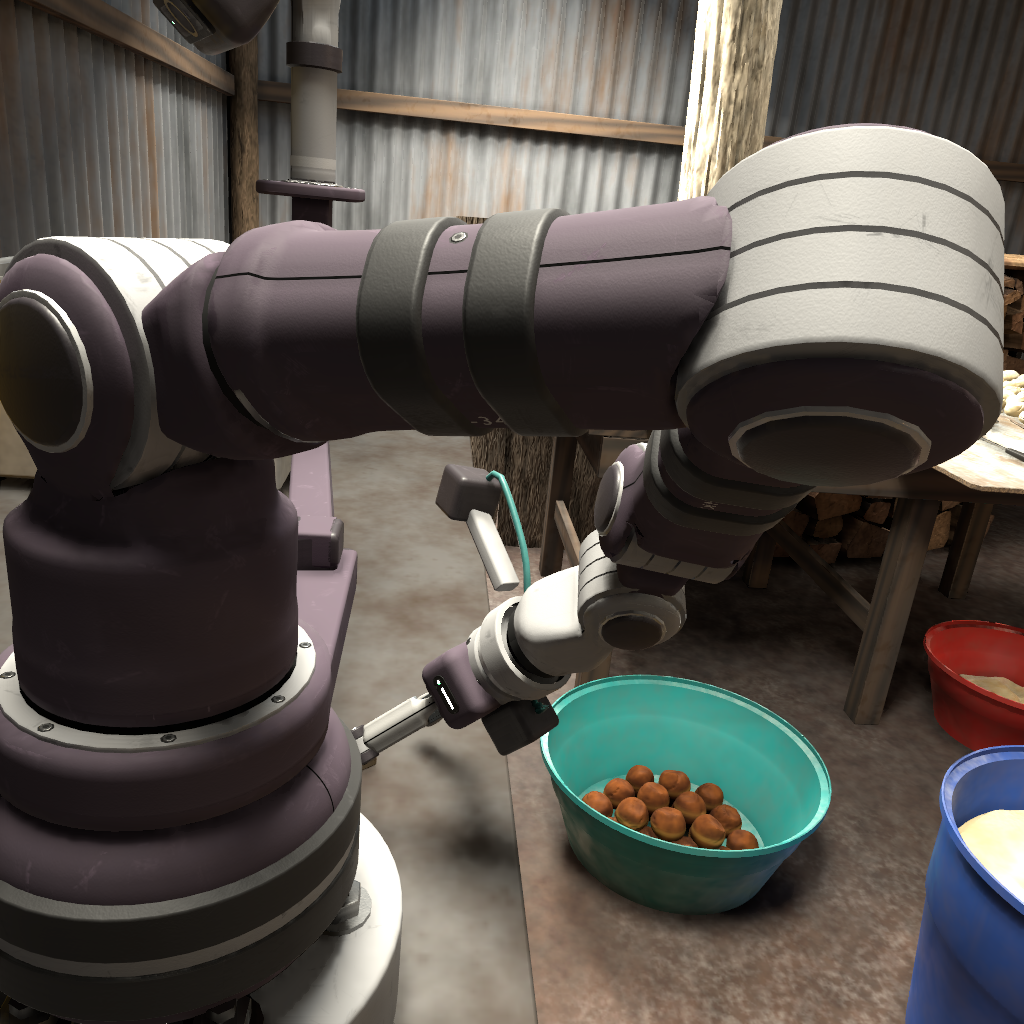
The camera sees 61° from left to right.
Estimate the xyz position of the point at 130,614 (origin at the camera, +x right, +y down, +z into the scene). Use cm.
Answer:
(-10.5, 2.8, 23.8)

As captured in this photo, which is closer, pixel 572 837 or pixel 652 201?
pixel 572 837

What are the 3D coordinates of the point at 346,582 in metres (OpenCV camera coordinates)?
(-0.081, 0.034, 0.421)

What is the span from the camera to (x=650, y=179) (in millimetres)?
3565

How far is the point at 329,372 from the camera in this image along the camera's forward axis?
0.641 ft

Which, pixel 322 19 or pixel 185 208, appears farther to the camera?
pixel 185 208

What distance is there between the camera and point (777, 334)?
146 millimetres

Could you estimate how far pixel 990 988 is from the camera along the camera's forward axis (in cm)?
105.8

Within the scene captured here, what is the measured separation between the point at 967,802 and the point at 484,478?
121.2cm

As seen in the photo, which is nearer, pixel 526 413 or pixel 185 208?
pixel 526 413

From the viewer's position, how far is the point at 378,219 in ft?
11.639

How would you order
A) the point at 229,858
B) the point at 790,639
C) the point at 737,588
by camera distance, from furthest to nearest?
the point at 737,588 > the point at 790,639 > the point at 229,858

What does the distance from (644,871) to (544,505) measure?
5.318 ft

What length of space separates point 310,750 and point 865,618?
2.039 m

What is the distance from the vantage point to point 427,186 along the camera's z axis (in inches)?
138.18

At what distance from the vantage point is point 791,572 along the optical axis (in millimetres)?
2958

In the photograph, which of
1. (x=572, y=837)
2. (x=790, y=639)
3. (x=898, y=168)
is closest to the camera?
(x=898, y=168)

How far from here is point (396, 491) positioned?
935 mm

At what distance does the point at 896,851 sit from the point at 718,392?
1.793 meters

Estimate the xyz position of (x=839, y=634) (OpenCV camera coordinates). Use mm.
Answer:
(964, 361, 2537)

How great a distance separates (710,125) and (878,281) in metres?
2.724

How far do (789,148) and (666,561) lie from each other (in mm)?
164

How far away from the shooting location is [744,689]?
7.172ft
